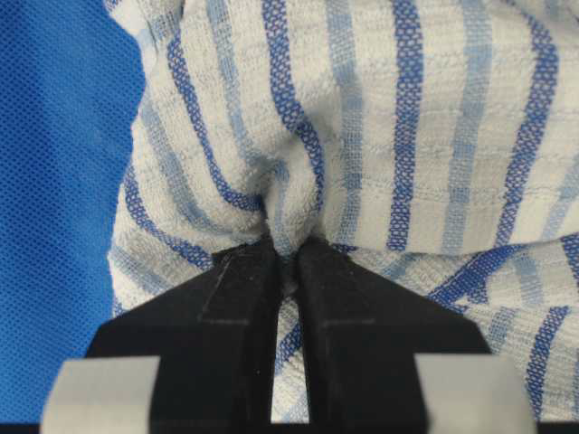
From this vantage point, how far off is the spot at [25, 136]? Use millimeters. 162 mm
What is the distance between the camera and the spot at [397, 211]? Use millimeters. 156 mm
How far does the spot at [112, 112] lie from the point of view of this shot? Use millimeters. 161 mm
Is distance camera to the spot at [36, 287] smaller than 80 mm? nope
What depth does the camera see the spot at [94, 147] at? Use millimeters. 164 mm
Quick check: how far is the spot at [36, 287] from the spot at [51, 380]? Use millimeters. 32 mm
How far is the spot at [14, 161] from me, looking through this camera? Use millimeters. 164 mm
